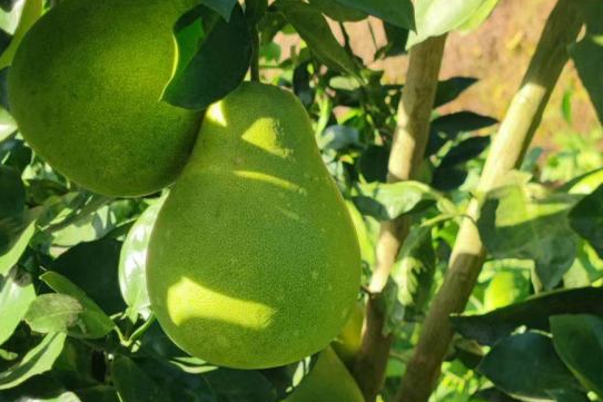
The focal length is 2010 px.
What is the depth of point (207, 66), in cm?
103.0
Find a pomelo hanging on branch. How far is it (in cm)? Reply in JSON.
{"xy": [107, 82], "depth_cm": 110.5}
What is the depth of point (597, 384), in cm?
155.7
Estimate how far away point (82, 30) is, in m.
1.089
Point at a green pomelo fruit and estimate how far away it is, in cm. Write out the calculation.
Position in the image: (254, 238)
Opposite edges: (247, 368), (259, 82)
Apparent size = √((259 − 247)² + (368 − 82)²) = 286 px
Physical size ≈ 17.0 cm
Depth = focal length × physical size ÷ apparent size = 2010 × 17.0 ÷ 286 = 119.5 cm
